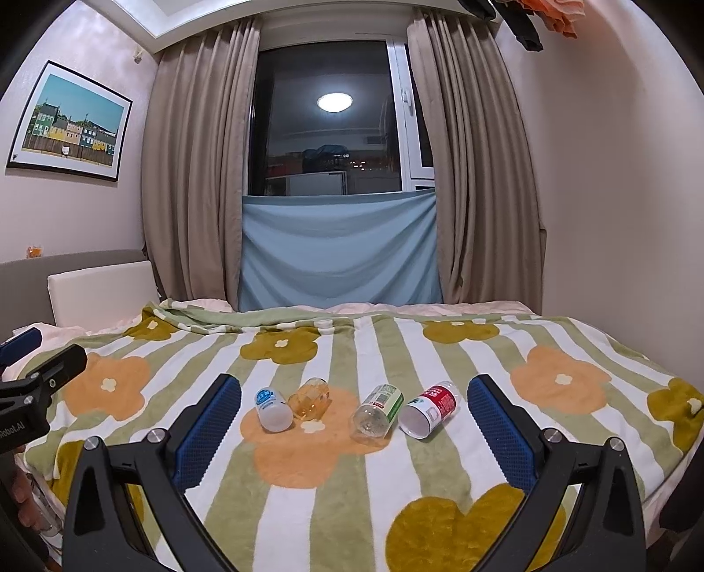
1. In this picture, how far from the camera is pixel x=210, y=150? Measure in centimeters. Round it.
100
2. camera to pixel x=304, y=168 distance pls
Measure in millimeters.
1389
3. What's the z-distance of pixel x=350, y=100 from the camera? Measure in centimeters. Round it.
129
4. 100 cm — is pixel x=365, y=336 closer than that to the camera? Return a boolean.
true
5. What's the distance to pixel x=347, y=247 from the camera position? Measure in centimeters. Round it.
129
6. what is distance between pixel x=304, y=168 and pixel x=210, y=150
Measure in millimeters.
554
